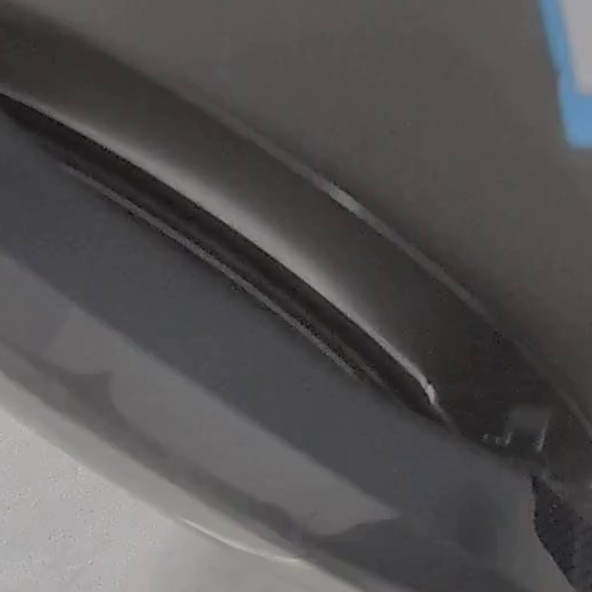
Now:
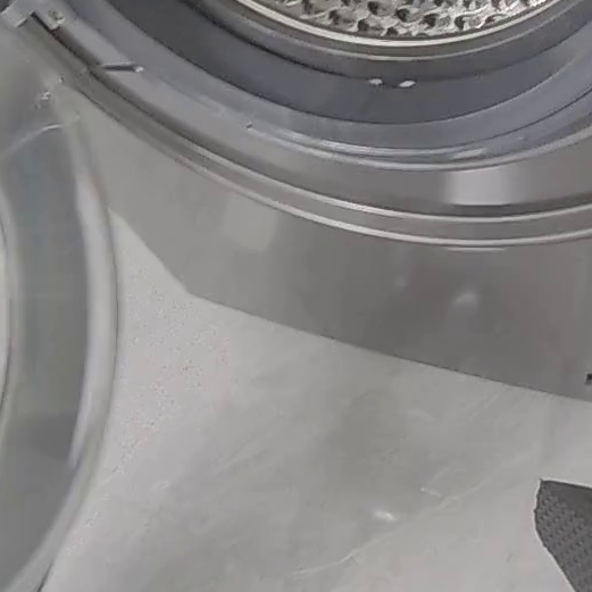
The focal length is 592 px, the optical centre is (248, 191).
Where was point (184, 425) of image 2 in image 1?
out of view
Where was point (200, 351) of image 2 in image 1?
[182, 544]
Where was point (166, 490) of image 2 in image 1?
out of view
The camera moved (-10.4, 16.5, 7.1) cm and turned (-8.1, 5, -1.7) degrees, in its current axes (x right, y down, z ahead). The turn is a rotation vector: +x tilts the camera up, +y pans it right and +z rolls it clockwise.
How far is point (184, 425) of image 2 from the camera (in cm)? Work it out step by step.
Match in image 1: out of view, so can't triangulate
Depth ~ 60.0 cm
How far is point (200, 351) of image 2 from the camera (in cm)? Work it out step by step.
Match in image 1: (182, 544)
Lens distortion: too large to triangulate
Depth ~ 65.5 cm
